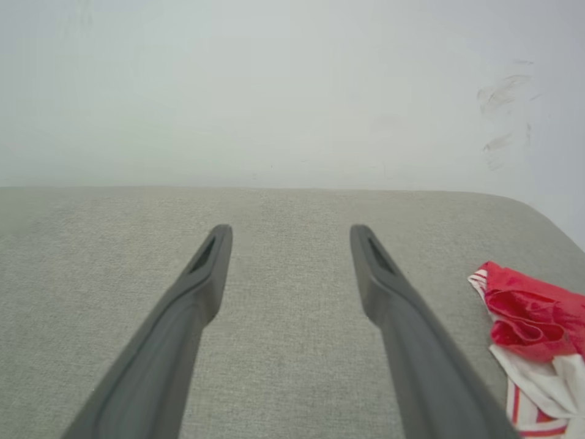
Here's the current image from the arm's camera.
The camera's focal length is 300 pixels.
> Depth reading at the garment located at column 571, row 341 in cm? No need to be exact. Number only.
20
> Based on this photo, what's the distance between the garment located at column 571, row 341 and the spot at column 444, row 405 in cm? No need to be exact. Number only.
22
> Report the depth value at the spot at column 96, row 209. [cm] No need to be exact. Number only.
43
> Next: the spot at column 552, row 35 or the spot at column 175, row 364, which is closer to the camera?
spot at column 175, row 364
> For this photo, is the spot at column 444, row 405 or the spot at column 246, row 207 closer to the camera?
spot at column 444, row 405
